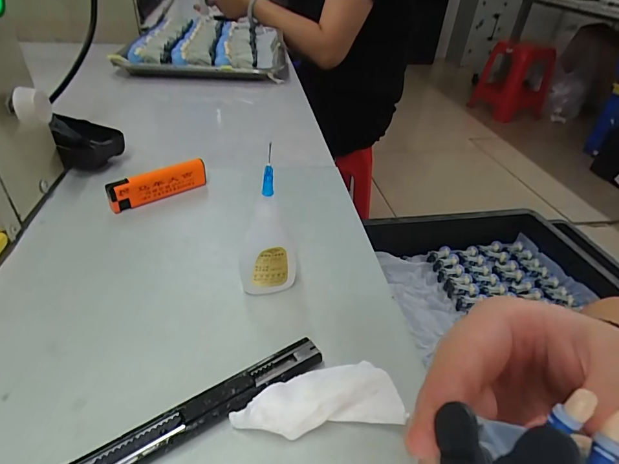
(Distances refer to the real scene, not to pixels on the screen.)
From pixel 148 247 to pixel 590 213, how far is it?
2080mm

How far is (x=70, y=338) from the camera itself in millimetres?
213

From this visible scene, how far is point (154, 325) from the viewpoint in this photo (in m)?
0.222

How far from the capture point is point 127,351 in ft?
0.683

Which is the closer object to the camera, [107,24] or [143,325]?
[143,325]

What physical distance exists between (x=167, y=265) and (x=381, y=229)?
59.3 cm

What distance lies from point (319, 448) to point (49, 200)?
11.11 inches

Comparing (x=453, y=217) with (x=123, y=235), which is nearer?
(x=123, y=235)

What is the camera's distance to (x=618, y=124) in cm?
212.7

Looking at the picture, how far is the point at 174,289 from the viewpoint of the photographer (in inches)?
9.70

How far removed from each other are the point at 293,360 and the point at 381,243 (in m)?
0.635

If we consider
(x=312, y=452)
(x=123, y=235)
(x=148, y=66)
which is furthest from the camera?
(x=148, y=66)

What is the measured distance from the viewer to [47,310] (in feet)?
0.750

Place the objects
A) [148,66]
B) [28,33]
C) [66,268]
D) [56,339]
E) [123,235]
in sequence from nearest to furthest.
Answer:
[56,339] → [66,268] → [123,235] → [148,66] → [28,33]

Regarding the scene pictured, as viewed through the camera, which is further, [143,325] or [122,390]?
[143,325]

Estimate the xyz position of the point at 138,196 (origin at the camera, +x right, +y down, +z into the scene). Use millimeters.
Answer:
(-136, -29, 310)

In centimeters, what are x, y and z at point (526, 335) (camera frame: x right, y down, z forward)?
(7.9, 3.7, 14.1)

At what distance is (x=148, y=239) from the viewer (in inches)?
11.19

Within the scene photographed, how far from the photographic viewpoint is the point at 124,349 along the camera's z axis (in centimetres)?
20.9

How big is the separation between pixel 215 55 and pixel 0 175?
0.399 m

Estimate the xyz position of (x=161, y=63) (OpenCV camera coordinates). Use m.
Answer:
(-0.208, -0.237, 0.547)

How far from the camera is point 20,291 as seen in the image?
238 millimetres

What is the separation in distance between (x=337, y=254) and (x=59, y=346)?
0.576ft
